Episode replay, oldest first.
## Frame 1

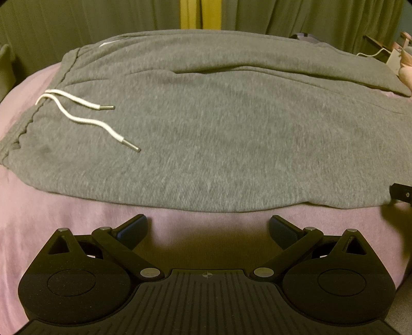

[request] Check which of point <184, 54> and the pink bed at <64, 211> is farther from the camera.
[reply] point <184, 54>
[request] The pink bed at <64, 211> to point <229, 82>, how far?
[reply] approx. 236 mm
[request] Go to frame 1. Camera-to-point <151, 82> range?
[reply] approx. 240 mm
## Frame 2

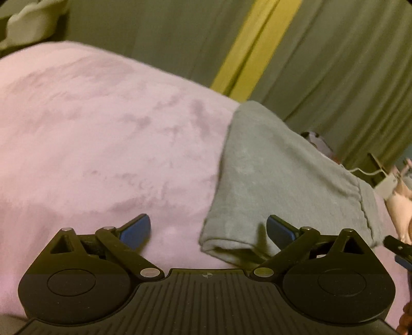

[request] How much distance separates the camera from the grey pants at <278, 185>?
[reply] approx. 216 mm
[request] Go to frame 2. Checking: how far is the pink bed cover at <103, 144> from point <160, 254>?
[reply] approx. 137 mm
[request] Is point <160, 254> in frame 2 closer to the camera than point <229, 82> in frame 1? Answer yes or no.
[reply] yes
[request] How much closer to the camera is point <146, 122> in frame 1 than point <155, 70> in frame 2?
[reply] 184 mm
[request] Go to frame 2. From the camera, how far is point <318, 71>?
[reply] approx. 863 mm
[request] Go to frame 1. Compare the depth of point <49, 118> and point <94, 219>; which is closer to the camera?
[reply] point <94, 219>
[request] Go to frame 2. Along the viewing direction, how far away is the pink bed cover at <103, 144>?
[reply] approx. 197 mm
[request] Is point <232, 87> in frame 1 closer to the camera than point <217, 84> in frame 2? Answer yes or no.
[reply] yes
